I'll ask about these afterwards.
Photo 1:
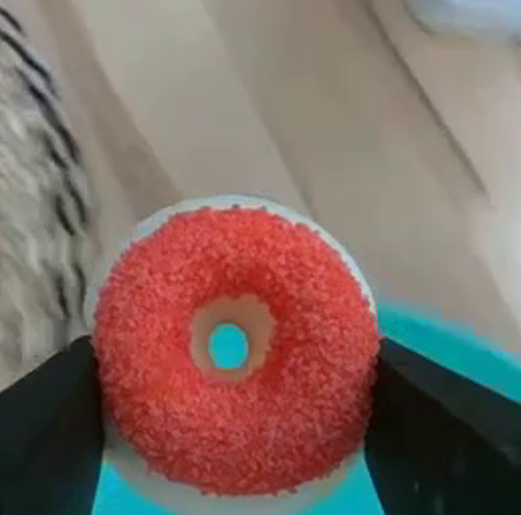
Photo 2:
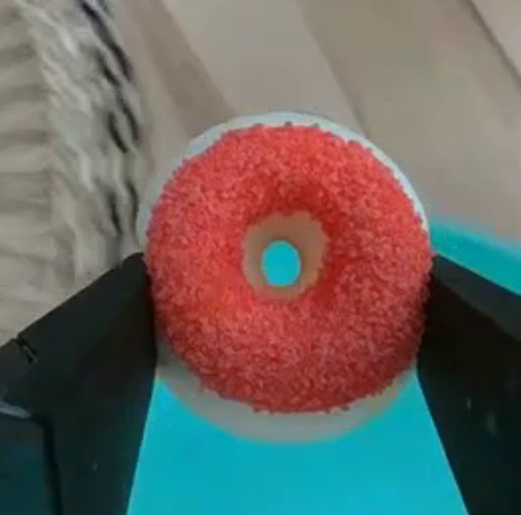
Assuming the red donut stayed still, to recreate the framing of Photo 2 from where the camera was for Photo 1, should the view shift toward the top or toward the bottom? Toward the bottom
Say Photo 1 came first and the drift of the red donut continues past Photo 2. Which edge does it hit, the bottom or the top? The top
